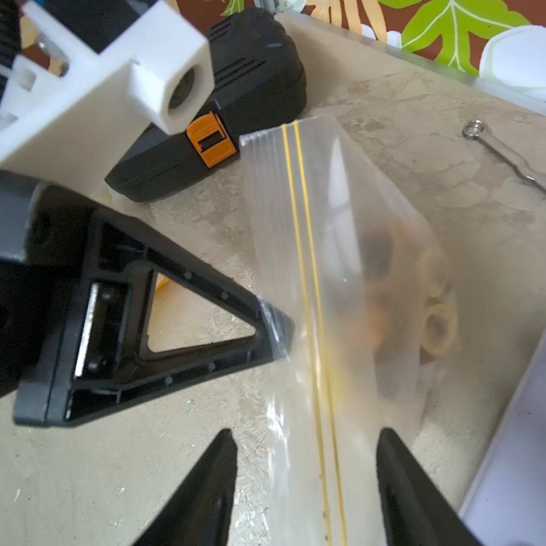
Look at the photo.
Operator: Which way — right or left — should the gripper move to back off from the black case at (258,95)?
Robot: right
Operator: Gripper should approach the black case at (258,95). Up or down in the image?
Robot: up
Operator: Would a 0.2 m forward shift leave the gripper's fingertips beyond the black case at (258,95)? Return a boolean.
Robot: false
